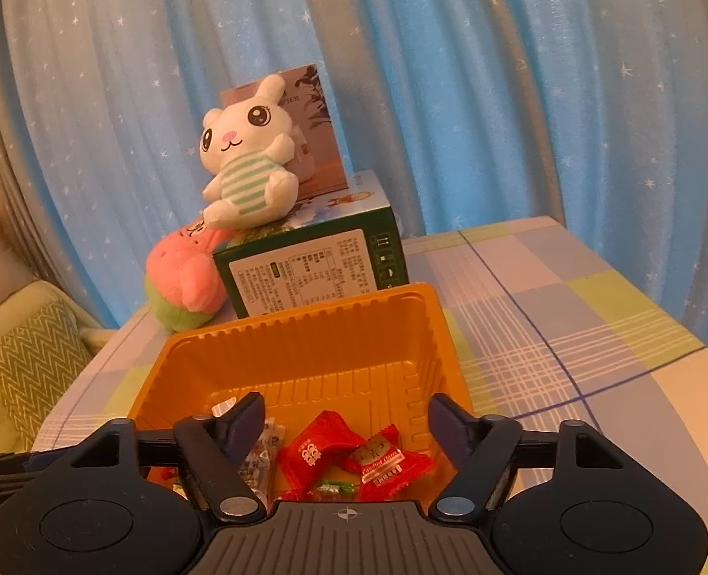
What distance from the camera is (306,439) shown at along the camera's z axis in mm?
254

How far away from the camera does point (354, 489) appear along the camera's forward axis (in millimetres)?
223

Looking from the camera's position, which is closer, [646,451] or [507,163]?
[646,451]

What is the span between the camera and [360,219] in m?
0.377

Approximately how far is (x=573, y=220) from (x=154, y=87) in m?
0.932

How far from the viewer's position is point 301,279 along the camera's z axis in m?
0.403

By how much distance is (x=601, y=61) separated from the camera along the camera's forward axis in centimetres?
46.2

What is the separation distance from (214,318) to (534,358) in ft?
1.421

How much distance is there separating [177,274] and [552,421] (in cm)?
47.1

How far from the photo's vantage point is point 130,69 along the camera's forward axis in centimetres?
63.4

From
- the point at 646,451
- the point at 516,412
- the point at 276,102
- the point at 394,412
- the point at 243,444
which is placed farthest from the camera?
the point at 276,102

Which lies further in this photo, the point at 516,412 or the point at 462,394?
the point at 516,412

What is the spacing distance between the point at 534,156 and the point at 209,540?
658 mm

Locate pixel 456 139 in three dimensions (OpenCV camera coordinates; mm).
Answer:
(197, -287, 656)

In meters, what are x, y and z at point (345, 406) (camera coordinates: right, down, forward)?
(-0.007, 0.104, 0.311)

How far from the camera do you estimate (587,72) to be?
483 mm

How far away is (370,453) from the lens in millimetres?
228

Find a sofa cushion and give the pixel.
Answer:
[26,364]
